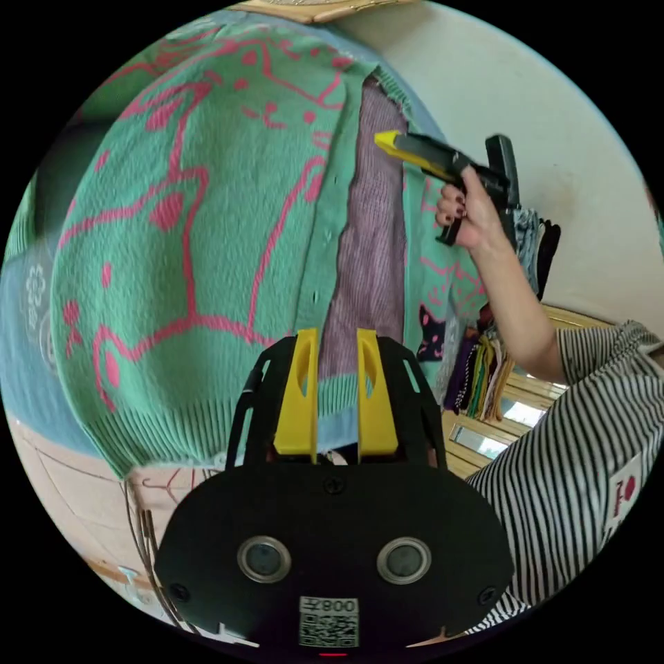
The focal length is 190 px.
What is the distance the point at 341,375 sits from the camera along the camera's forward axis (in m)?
0.313

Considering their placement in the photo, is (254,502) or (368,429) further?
(368,429)

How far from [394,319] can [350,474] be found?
13.62 inches

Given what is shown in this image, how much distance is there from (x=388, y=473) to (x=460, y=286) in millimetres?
729

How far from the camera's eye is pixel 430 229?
0.359 metres

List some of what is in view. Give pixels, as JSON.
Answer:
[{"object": "wall", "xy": [553, 97]}]

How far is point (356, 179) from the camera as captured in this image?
253mm

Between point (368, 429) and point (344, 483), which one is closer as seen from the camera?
point (344, 483)

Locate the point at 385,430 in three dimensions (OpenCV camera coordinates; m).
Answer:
(0.019, 0.035, 0.068)

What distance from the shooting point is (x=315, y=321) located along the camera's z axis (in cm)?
27.2

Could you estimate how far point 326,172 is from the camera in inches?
8.83

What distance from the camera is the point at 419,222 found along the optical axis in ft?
1.099

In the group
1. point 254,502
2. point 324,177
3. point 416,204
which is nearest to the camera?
point 254,502

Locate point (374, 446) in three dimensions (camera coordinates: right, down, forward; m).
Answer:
(0.014, 0.039, 0.063)

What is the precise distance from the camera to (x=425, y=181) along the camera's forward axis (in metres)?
0.315

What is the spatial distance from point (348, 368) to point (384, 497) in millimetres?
273

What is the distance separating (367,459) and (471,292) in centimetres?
84.5

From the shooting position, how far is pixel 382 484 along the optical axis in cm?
4.7
